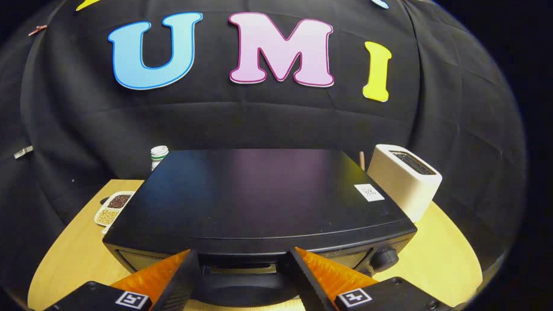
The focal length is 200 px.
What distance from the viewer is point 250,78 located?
59.2cm

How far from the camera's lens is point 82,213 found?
332mm

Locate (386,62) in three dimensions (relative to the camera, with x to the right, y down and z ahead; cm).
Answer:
(51.3, -48.4, 68.1)

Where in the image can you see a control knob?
(385, 258)

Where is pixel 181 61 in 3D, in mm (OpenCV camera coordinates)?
(-285, -356, 505)

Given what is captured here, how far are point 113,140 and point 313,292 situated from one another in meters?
0.774

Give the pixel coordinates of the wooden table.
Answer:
(61, 272)

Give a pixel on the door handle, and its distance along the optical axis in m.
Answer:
(241, 269), 0.136 m

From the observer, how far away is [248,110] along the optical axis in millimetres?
637

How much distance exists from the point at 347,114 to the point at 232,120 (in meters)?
0.442

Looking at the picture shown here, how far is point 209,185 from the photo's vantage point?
21.3cm

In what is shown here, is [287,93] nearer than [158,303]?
No

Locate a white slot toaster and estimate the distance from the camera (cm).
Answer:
(406, 179), 39.1 cm

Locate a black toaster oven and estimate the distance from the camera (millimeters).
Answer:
[253,200], 193 millimeters

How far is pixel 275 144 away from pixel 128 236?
24.21 inches

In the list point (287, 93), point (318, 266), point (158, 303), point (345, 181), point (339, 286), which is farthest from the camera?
point (287, 93)

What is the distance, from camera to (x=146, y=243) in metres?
0.121

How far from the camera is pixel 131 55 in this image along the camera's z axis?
434 mm

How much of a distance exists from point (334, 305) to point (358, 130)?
2.642 feet

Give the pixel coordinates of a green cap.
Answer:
(158, 155)

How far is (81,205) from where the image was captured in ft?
1.584

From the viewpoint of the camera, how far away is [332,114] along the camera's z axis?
0.717 metres

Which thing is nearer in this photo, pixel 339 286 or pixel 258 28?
pixel 339 286
